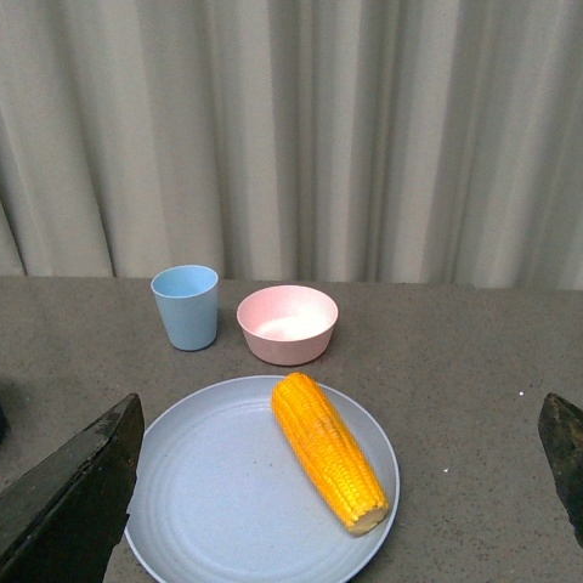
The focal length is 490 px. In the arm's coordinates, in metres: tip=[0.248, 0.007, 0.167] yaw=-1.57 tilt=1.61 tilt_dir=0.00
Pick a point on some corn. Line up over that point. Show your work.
Corn: pixel (333, 460)
Where the gripper would land: below the image
Gap right in the image ≈ 0.018 m
Gap up in the image ≈ 0.200 m
Image right, in the arm's axes = (cos(yaw), sin(yaw)) = (cos(-1.57), sin(-1.57)) = (0.001, -1.000)
Image up, in the arm's axes = (-sin(yaw), cos(yaw)) = (1.000, 0.001)
Move = gap right × image right + gap up × image up = 0.018 × (0.001, -1.000) + 0.200 × (1.000, 0.001) = (0.200, -0.018) m
New position = tip + move = (0.248, 0.007) + (0.200, -0.018) = (0.448, -0.011) m
Length of the move = √(0.200² + (-0.018)²) = 0.201 m
Lined up already (within 0.02 m)? 0.201 ≥ 0.02, so no
